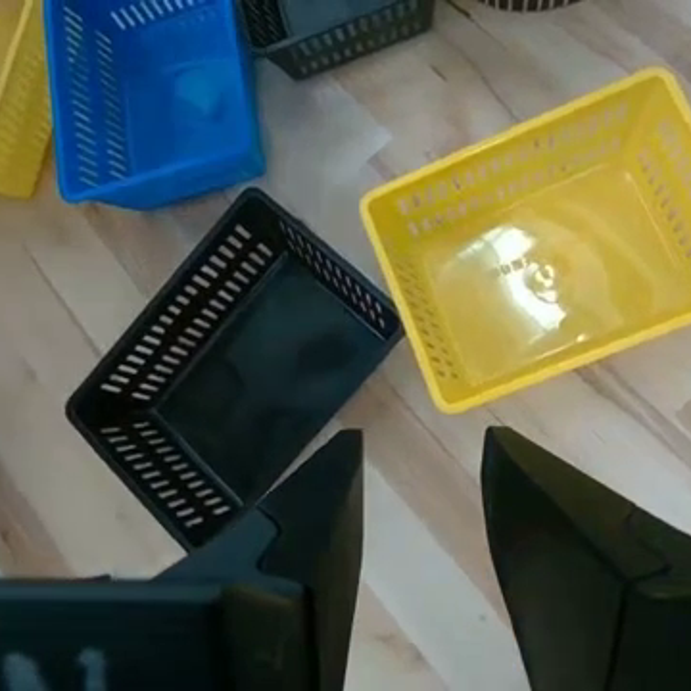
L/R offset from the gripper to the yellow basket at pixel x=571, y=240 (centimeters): right 10
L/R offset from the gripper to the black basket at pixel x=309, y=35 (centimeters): left 4
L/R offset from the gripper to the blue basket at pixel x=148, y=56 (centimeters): left 16
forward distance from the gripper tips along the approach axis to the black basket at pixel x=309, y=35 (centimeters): 28
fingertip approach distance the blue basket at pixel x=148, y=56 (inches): 14
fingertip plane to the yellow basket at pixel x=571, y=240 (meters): 0.24
